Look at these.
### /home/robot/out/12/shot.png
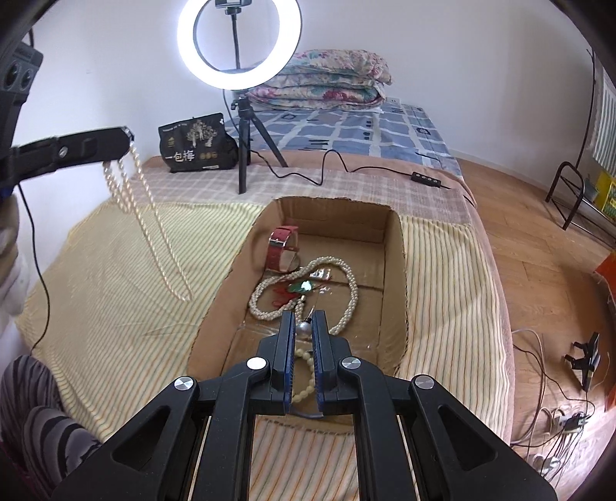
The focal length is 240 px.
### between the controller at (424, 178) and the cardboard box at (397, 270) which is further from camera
controller

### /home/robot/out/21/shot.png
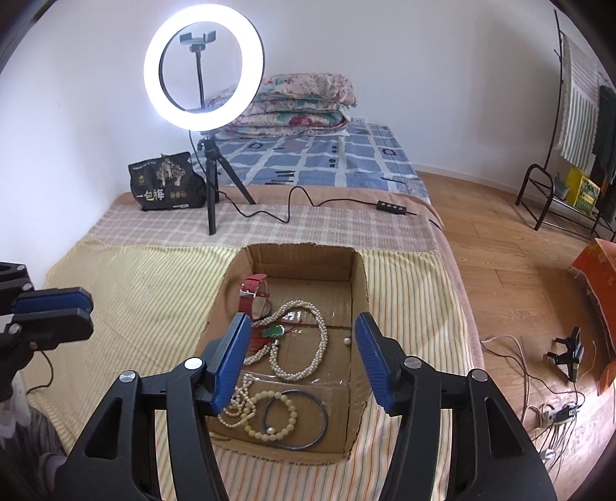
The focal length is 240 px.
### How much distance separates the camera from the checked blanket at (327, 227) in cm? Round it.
46

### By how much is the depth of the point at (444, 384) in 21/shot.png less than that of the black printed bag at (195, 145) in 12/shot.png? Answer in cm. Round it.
45

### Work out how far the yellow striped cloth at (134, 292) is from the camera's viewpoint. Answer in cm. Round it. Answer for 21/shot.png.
35

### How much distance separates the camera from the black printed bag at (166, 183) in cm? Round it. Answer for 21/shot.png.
52

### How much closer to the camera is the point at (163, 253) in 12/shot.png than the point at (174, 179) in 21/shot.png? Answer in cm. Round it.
15

